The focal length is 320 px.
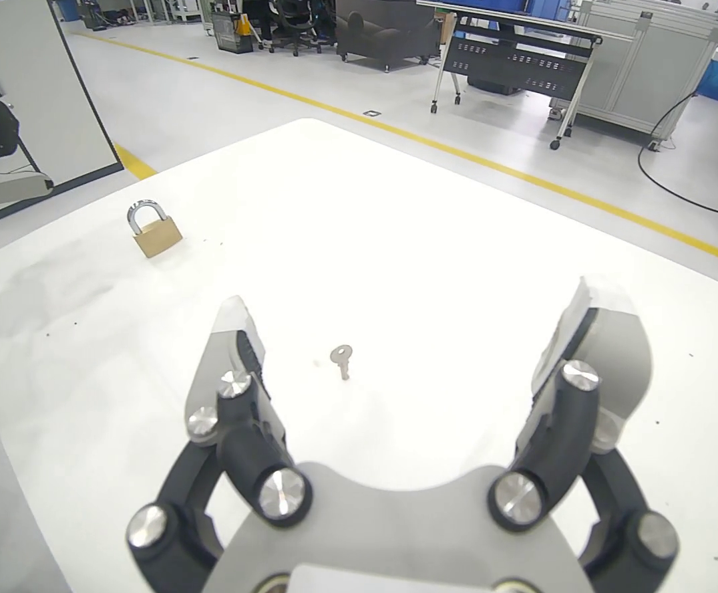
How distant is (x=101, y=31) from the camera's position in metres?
4.667

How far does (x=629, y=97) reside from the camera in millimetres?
2064

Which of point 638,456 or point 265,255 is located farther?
point 265,255

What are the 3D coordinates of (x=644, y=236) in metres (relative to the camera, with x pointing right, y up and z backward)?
(1.488, 0.308, -1.472)

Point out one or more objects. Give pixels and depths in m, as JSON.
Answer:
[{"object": "key", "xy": [341, 360], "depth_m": 0.283}]

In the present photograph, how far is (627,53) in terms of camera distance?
6.322 ft

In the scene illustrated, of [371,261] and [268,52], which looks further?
[268,52]

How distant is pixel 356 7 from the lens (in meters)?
3.359

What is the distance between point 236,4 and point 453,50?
10.980 ft

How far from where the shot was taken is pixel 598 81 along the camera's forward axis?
213.9 centimetres

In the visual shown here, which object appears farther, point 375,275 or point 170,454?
point 375,275

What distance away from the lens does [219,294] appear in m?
0.347

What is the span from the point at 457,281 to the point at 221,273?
26.5 centimetres

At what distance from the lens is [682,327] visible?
29.6 cm

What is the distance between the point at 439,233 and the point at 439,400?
0.732 ft

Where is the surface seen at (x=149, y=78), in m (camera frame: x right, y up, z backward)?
(-2.215, 2.282, -3.260)

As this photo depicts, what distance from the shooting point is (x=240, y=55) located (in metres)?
3.957

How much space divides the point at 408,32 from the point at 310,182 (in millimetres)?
4053
